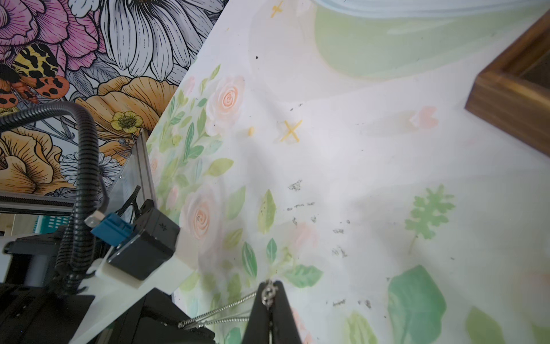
Does the spot at pixel column 108, row 229 appear closer to the camera than the spot at pixel column 262, row 238 in this picture?
Answer: yes
What's the camera depth reading for the spot at pixel column 369, row 203? A rough figure will do.
Answer: The depth is 16cm.
Depth to the spot at pixel column 204, row 136, please. A rough figure will do.
Answer: Depth: 33cm.
What's the depth of the spot at pixel column 88, row 96 in this frame? A rough figure will do.
Answer: 41cm from the camera.
What distance separates the spot at pixel column 241, row 62 from the spot at pixel column 204, row 136? A rough figure will do.
Answer: Just about 13cm.
Can you tell how far the spot at pixel column 346, row 95 is from the camera? A rough figure will do.
Answer: The depth is 19cm.
